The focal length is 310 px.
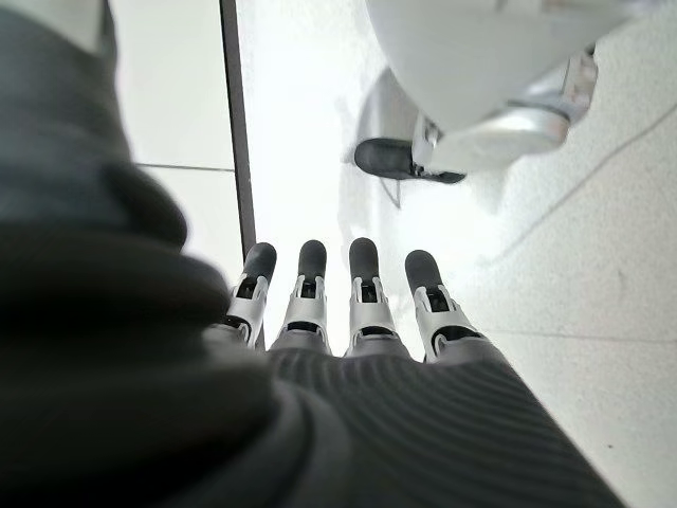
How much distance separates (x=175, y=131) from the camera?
0.402m

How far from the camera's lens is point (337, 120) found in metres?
0.526

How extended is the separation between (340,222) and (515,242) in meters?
0.272

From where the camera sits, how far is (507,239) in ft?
1.556

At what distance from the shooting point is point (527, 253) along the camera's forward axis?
1.534 feet

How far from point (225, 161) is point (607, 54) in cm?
54.2

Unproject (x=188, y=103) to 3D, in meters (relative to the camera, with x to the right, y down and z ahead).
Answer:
(-0.164, -0.206, 0.423)

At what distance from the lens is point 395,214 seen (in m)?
0.525

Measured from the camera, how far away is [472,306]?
0.509 meters

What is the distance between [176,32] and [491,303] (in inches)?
23.46

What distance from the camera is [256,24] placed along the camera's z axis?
21.30 inches

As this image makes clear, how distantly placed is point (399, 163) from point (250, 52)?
0.333m

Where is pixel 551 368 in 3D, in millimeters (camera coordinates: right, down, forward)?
(370, 173, 481)

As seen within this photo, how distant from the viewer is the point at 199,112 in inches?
17.33

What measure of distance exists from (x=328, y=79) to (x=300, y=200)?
0.202m

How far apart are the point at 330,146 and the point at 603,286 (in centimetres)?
45.4

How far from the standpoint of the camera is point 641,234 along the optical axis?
41.5 centimetres

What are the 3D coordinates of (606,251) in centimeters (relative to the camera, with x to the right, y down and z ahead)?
(41.0, -0.7, 43.2)
